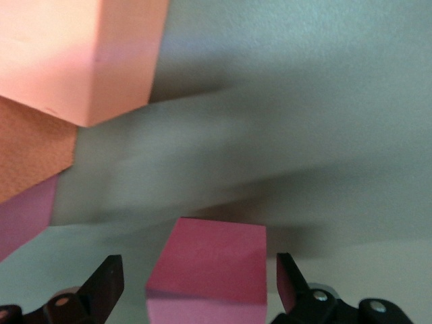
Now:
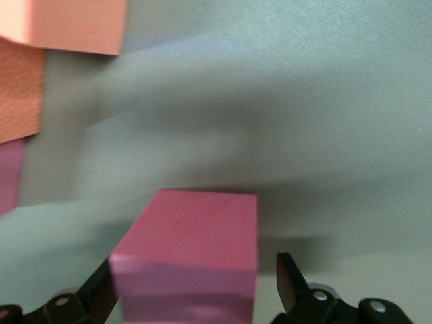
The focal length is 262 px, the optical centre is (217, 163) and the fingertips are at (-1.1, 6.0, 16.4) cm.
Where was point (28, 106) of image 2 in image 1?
[65, 145]
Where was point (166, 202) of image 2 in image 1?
[186, 231]
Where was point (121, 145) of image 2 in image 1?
[147, 177]
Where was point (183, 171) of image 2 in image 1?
[201, 198]
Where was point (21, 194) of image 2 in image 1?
[55, 216]
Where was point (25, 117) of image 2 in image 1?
[63, 154]
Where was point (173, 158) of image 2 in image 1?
[193, 188]
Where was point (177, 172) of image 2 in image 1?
[195, 199]
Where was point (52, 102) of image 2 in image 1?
[85, 139]
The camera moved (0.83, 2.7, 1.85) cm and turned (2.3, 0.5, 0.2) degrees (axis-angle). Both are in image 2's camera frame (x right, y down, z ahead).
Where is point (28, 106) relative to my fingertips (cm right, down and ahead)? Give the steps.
Same point in image 1: (65, 145)
Lens distortion: small
Without the rotation = (65, 145) rotated by (-2.3, -0.5, -0.2) degrees = (62, 156)
Disparity in y = 156 − 106 = 50 px
Pixels from centre = 156 − 163 = -7 px
Depth = (focal length × move down − pixels from centre × move ahead) ÷ disparity = (262 × 2.7 − (-7) × 1.85) ÷ 50 = (707.4 − (-12.95)) ÷ 50 = 720.35 ÷ 50 = 14.4 cm
Right of the camera = (x − centre x) × depth ÷ focal length = (28 − 217) × 14.4 ÷ 262 = -10.4 cm
Down from the camera = (y − centre y) × depth ÷ focal length = (106 − 163) × 14.4 ÷ 262 = -3.1 cm
Offset = (right, down, depth) − fingertips = (-10.4, -3.1, 14.4) − (-1.1, 6.0, 16.4) = (-9.3, -9.1, -2.0) cm
Between the fingers? no
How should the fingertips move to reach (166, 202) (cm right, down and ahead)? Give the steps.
Same point in image 1: (186, 231)
Lens distortion: small
Without the rotation = (186, 231) rotated by (-2.3, -0.5, -0.2) degrees = (184, 243)
Disparity in y = 243 − 202 = 41 px
Pixels from centre = 243 − 163 = 80 px
Depth = (focal length × move down − pixels from centre × move ahead) ÷ disparity = (262 × 2.7 − 80 × 1.85) ÷ 41 = (707.4 − 148) ÷ 41 = 559.4 ÷ 41 = 13.6 cm
Right of the camera = (x − centre x) × depth ÷ focal length = (166 − 217) × 13.6 ÷ 262 = -2.6 cm
Down from the camera = (y − centre y) × depth ÷ focal length = (202 − 163) × 13.6 ÷ 262 = 2.0 cm
Offset = (right, down, depth) − fingertips = (-2.6, 2.0, 13.6) − (-1.1, 6.0, 16.4) = (-1.5, -4.0, -2.8) cm
Between the fingers? no
